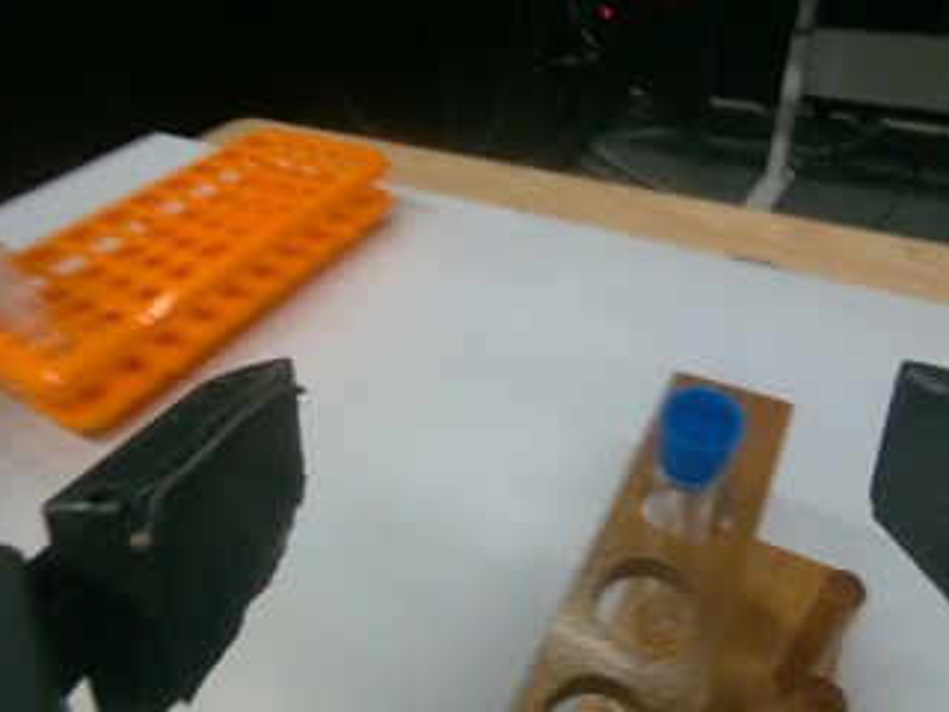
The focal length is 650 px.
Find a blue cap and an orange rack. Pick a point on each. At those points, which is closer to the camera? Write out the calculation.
Blue cap: at (704, 419), depth ≈ 12.8 cm
Orange rack: at (173, 265), depth ≈ 33.6 cm
Depths: 12.8 < 33.6
Answer: blue cap
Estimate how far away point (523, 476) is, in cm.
27.5
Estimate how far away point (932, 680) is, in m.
0.203
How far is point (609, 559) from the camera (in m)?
0.149
